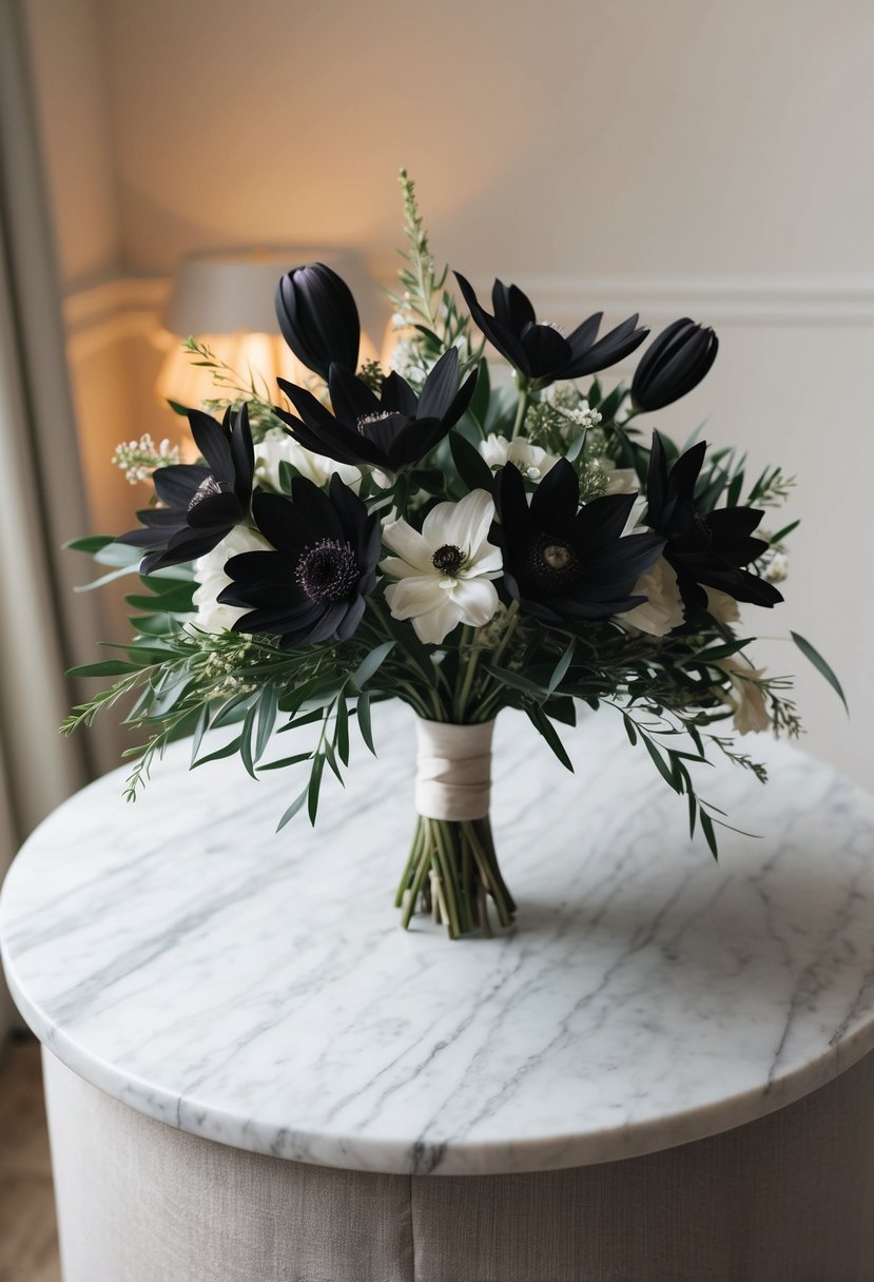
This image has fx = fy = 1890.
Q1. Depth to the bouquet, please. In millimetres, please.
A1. Roughly 940 millimetres

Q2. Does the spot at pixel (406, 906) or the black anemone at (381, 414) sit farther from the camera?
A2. The spot at pixel (406, 906)

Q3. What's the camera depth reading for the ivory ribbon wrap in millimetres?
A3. Roughly 1069 millimetres

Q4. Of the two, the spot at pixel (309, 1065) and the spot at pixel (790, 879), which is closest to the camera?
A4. The spot at pixel (309, 1065)

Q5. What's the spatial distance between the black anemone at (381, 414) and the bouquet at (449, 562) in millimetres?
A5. Roughly 80 millimetres

